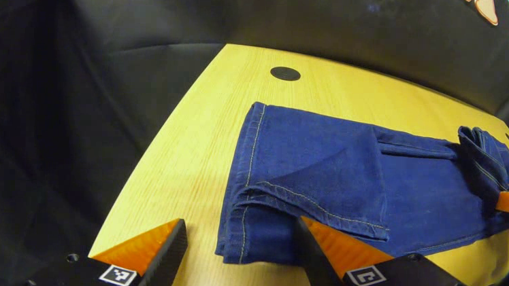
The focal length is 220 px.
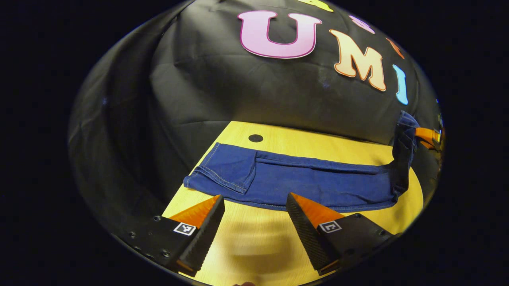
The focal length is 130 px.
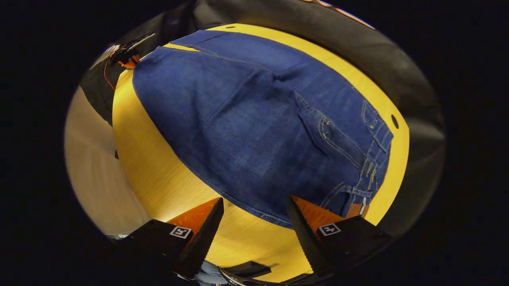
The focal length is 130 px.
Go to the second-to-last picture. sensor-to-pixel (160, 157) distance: 0.474 meters
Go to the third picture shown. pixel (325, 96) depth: 0.183 meters
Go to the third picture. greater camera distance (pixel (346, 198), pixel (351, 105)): pixel (351, 105)
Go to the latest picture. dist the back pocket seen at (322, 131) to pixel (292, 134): 0.048 meters
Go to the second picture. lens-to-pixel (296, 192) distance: 0.241 meters
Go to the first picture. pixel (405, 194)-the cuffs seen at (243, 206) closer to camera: the cuffs seen at (243, 206)
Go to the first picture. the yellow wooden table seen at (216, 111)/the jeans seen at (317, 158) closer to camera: the jeans
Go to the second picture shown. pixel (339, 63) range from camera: 0.277 meters
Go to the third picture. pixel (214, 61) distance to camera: 0.201 meters
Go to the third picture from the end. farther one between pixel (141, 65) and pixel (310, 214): pixel (141, 65)
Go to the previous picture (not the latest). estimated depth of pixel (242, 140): 0.403 meters
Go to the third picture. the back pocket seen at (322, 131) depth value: 0.166 meters
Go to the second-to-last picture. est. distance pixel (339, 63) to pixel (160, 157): 0.855 meters
